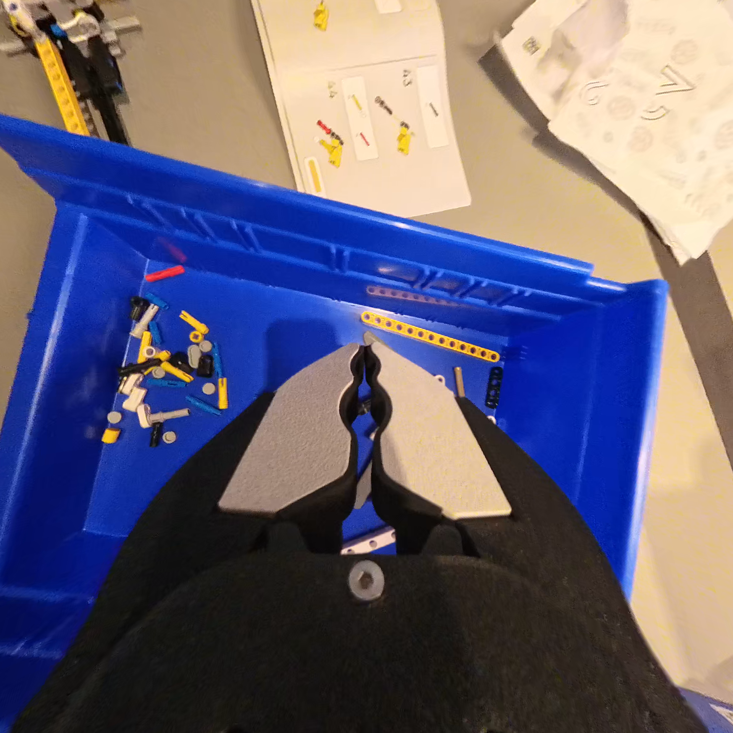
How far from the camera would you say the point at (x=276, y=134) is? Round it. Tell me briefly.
Around 22 cm.

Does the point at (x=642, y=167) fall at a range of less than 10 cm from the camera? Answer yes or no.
no

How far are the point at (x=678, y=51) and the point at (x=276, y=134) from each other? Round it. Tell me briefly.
My estimate is 31 cm.

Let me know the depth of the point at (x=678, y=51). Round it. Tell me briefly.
Estimated at 23 cm.

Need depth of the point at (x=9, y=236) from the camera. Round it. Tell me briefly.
Estimated at 20 cm.

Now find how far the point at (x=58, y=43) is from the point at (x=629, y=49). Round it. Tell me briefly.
Just about 40 cm.

